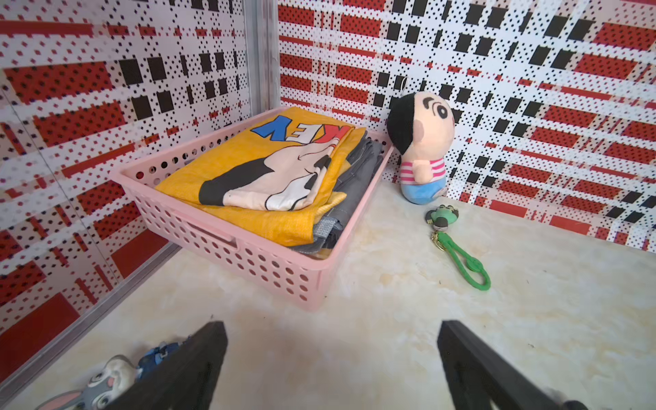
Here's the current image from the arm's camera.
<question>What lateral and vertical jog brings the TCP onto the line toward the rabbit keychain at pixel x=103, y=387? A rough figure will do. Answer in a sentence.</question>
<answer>It needs 0.15 m to the left and 0.08 m down.</answer>
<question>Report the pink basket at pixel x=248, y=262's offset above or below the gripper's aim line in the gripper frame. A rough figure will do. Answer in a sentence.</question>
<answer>The up/down offset of the pink basket at pixel x=248, y=262 from the tool axis, in gripper coordinates, is 0.07 m down.</answer>
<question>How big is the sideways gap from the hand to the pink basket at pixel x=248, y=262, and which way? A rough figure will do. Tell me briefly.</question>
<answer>0.08 m to the left.</answer>
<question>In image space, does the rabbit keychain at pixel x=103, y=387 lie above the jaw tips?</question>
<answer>No.</answer>
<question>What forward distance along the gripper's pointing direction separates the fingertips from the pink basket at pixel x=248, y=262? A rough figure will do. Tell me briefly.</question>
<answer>0.12 m more.</answer>
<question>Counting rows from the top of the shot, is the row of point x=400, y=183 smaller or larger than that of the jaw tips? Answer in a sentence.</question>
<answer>The row number is smaller for point x=400, y=183.</answer>
